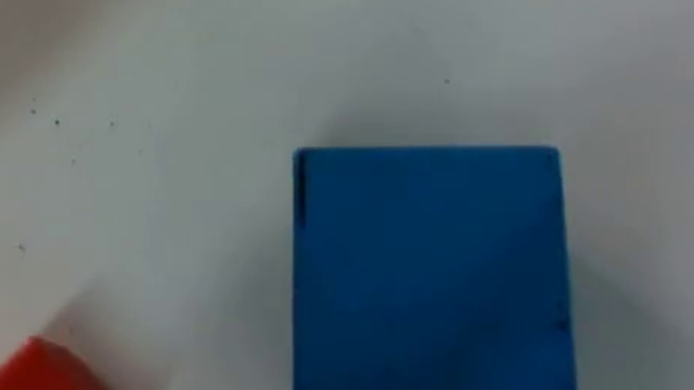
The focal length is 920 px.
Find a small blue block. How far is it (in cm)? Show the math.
Pixel: (433, 260)
Edge pixels: (294, 282), (567, 282)
Apparent span = 567 - 294 = 273 px
Physical span ≈ 5.0 cm
Depth = focal length × physical span / apparent span = 920 × 5.0 / 273 = 16.8 cm
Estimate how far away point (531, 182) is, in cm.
17.4
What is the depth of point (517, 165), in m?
0.175
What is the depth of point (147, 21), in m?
0.235
